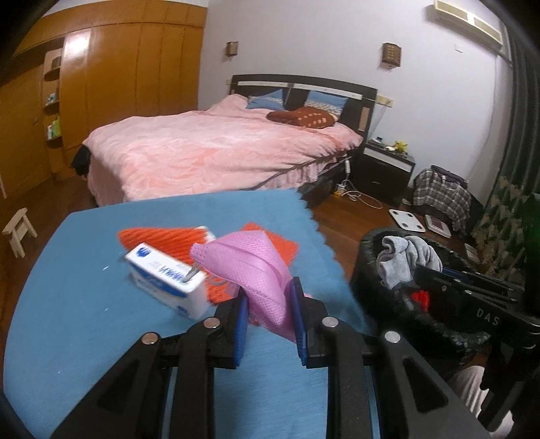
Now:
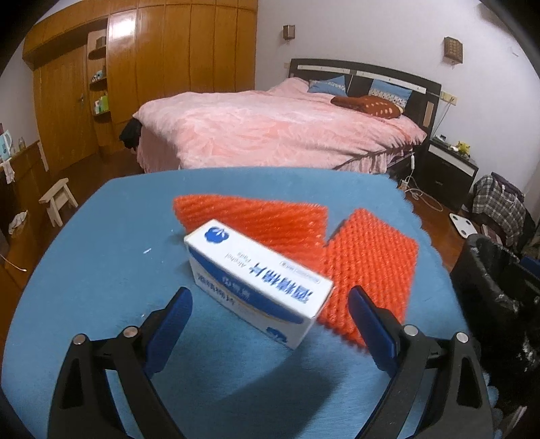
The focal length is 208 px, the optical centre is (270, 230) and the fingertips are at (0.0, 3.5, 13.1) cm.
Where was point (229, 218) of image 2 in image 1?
[151, 241]
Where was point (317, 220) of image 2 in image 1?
[200, 237]
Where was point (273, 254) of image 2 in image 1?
[174, 260]
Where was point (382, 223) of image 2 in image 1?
[265, 232]
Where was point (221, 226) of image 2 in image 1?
[146, 246]
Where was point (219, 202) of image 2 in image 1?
[145, 232]
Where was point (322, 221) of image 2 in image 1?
[204, 238]
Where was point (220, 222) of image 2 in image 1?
[146, 244]
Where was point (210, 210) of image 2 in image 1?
[140, 237]
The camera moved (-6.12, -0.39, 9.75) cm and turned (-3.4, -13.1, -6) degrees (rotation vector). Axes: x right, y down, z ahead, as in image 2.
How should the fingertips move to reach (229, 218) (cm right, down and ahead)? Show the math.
In image 1: (151, 241)
Lens distortion: too large to triangulate
Depth by eye ≈ 15.7 cm
Right of the camera = (x - centre x) · depth / focal length = (229 - 270) · 15.7 / 208 = -3.1 cm
Down from the camera = (y - centre y) · depth / focal length = (218 - 230) · 15.7 / 208 = -0.9 cm
From the fingertips = (right, down, depth) - fingertips = (-3.1, -0.9, 15.7) - (0.0, 3.5, 13.1) = (-3.1, -4.4, 2.6) cm
If I closed now, would that point be between the fingertips? no
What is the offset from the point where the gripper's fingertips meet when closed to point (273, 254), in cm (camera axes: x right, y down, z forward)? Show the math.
In image 1: (174, 260)
Lens distortion: too large to triangulate
Depth by eye ≈ 13.6 cm
Right of the camera = (x - centre x) · depth / focal length = (273 - 270) · 13.6 / 208 = 0.2 cm
Down from the camera = (y - centre y) · depth / focal length = (254 - 230) · 13.6 / 208 = 1.6 cm
From the fingertips = (right, down, depth) - fingertips = (0.2, 1.6, 13.6) - (0.0, 3.5, 13.1) = (0.2, -1.9, 0.5) cm
If I closed now, would that point be between the fingertips? maybe
